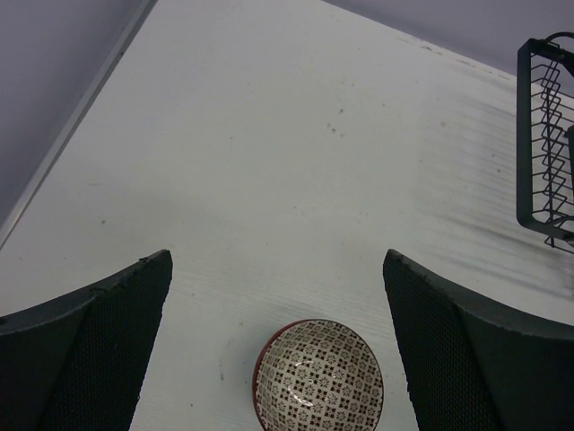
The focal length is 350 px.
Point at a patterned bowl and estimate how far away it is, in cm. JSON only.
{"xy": [317, 379], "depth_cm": 35.4}
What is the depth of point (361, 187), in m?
0.470
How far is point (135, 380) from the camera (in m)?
0.116
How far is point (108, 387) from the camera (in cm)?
10.0
